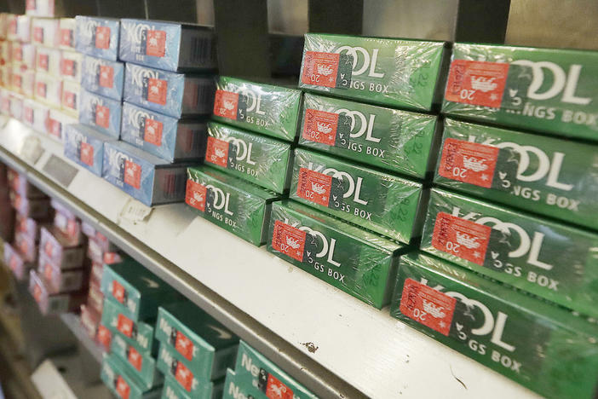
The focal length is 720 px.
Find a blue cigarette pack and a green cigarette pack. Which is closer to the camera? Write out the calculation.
Blue cigarette pack: pixel (168, 45), depth ≈ 34.8 cm
Green cigarette pack: pixel (374, 69), depth ≈ 28.2 cm
Compare the depths: 28.2 < 34.8
Answer: green cigarette pack
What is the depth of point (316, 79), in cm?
30.3
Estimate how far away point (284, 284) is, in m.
0.312
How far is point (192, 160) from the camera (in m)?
0.366
